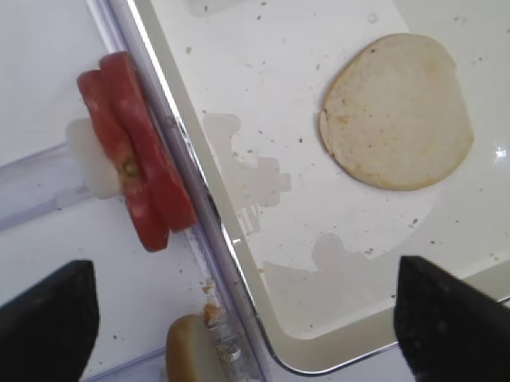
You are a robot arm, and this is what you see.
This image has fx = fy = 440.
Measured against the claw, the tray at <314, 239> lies right.
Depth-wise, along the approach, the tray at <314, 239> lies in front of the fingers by 14.1 centimetres.
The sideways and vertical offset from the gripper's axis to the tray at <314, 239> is 4.4 centimetres to the right and 6.0 centimetres down.
